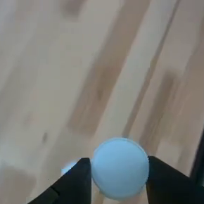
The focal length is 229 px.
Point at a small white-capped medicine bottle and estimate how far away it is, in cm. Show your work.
Pixel: (120, 167)
Edge pixels: (116, 137), (123, 200)
Apparent size = sqrt((123 - 116)^2 + (200 - 137)^2) = 63 px
Actual size ≈ 2.8 cm
Depth = focal length * actual size / apparent size = 229 * 2.8 / 63 = 10.2 cm
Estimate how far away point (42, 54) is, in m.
0.31
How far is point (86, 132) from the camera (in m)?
0.30
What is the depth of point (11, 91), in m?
0.30
